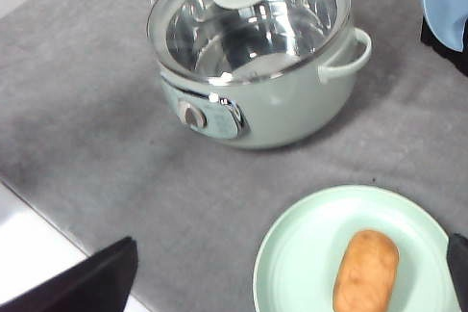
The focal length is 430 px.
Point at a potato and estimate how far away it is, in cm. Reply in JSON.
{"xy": [368, 267], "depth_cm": 39.1}
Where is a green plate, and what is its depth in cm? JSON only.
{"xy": [302, 247], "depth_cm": 46.2}
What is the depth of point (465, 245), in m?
0.100
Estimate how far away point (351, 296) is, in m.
0.383
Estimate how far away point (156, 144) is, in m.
0.583
